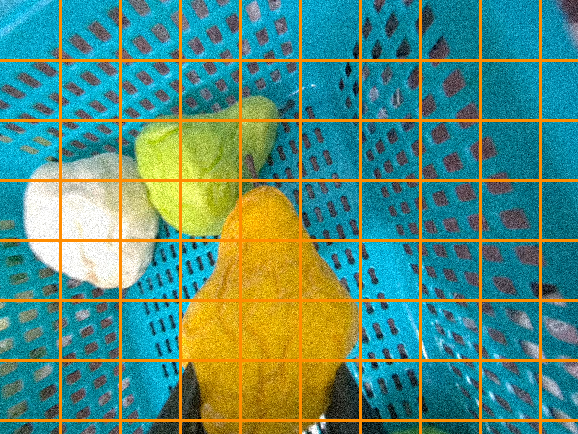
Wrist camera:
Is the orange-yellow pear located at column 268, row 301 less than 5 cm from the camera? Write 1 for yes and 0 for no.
0
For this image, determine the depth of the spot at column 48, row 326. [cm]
14.4 cm or so.
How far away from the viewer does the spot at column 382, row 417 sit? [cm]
16.9 cm.
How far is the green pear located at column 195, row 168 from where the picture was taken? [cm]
12.0 cm.
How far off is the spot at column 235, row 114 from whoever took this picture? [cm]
13.9 cm, roughly.
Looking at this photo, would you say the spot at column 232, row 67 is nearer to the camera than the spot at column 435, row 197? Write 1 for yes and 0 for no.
0
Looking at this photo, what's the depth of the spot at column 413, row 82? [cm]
Maybe 11.2 cm.
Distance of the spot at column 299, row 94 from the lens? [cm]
17.5 cm, roughly.
